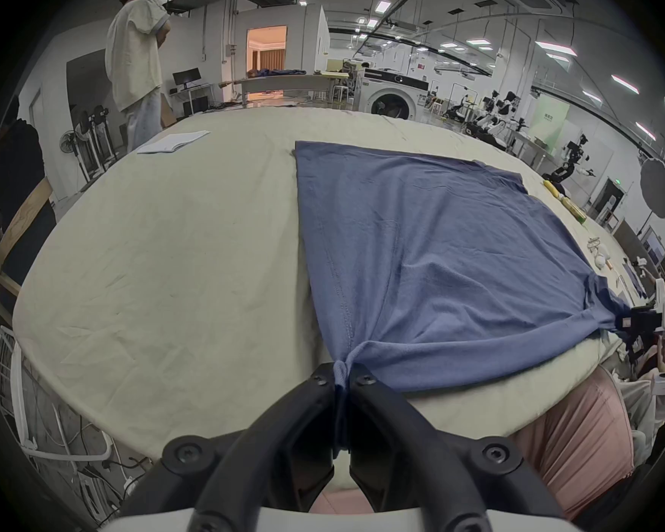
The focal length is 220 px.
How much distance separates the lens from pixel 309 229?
24.7cm

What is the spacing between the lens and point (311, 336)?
166mm

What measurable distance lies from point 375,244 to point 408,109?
201.4 centimetres

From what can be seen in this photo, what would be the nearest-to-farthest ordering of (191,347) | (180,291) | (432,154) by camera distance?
(191,347), (180,291), (432,154)

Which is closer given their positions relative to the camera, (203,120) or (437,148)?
(437,148)

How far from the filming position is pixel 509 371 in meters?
0.135

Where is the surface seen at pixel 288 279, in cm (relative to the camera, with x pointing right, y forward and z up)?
(-4.2, 19.9, -1.2)

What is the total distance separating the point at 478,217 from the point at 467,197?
0.064 m

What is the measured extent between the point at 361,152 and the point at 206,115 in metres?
0.859

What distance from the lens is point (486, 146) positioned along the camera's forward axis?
2.674 ft

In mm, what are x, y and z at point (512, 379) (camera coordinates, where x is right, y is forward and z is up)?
(174, 139, -109)

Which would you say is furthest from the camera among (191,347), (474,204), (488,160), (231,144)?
(488,160)

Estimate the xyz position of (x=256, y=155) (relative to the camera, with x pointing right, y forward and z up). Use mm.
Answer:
(-152, 378, 221)

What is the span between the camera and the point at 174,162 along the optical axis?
36.2 cm

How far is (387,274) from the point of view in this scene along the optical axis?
0.215 meters

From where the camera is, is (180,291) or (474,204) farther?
(474,204)

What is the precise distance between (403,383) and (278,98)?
259.36 inches

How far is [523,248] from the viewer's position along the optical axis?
284 mm

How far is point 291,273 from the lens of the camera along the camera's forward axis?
20.4cm

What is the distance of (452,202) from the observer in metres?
0.332

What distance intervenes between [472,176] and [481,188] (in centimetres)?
5.2

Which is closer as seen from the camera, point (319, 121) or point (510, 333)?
point (510, 333)

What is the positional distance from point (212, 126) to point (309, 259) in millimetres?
708
